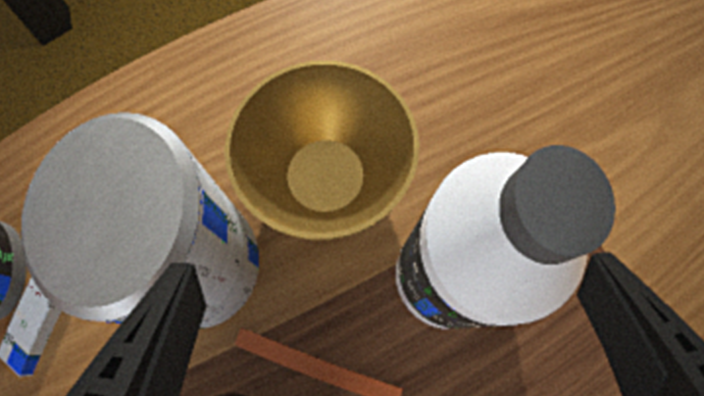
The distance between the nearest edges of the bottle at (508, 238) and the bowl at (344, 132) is 0.012 meters.
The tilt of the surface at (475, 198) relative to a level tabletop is 58 degrees.
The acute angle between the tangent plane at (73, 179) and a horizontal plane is 0 degrees.
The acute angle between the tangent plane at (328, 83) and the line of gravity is 19 degrees.
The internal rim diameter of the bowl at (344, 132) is 0.087 meters.
